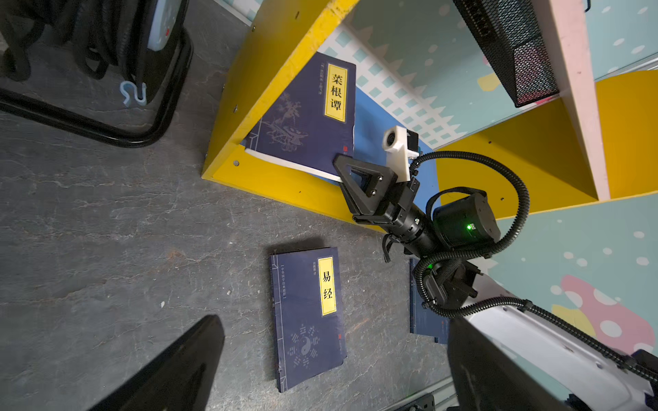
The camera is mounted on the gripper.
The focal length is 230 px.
> Camera distance of the thin navy book?
about 269 mm
> With depth held fixed, what translation aligns the gripper with the thin navy book?
34 mm to the left; 47 mm up
